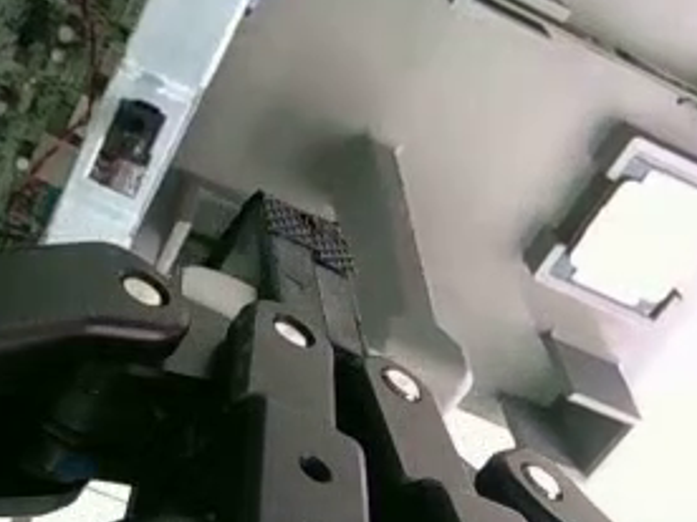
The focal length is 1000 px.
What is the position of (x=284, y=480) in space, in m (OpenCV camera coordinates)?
(-0.006, 0.020, 0.090)

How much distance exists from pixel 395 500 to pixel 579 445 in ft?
1.063

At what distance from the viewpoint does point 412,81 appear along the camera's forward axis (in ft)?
1.193

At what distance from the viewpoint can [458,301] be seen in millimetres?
410

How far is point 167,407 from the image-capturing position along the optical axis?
11.1 centimetres

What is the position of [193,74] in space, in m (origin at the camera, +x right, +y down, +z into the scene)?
(-0.029, -0.035, 0.188)

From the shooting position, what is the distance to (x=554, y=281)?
39.5 centimetres

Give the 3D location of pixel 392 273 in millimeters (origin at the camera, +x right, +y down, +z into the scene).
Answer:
(12, 4, 290)

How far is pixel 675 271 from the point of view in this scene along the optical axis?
39.3 cm

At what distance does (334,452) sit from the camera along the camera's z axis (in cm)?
9.9

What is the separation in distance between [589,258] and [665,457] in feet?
0.426

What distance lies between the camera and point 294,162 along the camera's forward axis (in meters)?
0.375

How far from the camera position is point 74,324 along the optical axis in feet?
0.330

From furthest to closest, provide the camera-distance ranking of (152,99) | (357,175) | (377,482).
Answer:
(357,175), (152,99), (377,482)

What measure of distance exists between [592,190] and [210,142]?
143mm

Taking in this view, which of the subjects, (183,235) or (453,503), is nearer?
(453,503)

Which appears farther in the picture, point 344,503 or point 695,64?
point 695,64

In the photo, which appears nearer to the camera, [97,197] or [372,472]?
[372,472]

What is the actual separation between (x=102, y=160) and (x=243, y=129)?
17.5cm

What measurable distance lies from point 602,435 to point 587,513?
297mm

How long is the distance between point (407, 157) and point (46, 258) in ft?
0.909

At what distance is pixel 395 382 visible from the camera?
0.133m

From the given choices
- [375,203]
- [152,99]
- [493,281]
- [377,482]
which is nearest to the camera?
[377,482]
